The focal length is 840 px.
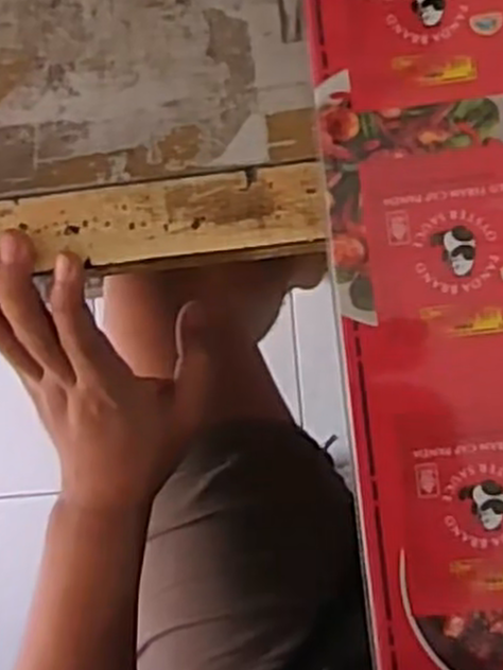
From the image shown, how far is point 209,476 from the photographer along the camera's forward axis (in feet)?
2.01

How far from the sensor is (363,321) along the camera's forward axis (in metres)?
0.36

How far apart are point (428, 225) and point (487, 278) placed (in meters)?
0.03

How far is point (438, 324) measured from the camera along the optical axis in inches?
13.99

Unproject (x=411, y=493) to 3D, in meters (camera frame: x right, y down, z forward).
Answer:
(0.068, 0.068, 0.356)

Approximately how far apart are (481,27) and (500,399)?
0.16 meters

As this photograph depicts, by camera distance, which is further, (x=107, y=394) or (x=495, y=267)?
(x=107, y=394)

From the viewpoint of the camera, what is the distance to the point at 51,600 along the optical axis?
46.9 centimetres

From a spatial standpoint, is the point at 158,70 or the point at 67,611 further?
the point at 67,611

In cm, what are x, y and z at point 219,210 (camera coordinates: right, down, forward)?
(-1.4, -5.5, 37.3)

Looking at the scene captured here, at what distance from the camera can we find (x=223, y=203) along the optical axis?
0.37 meters

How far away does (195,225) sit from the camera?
1.225 ft

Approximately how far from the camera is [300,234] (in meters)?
0.37

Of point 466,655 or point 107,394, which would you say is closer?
point 466,655

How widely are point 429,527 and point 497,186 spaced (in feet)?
0.48

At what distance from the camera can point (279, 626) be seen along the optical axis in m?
0.57

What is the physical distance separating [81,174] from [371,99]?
13.2 centimetres

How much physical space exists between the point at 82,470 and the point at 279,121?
21.9 cm

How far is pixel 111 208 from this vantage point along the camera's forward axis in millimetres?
379

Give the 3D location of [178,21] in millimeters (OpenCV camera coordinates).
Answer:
(-32, -139, 374)

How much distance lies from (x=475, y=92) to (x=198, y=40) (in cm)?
12.3
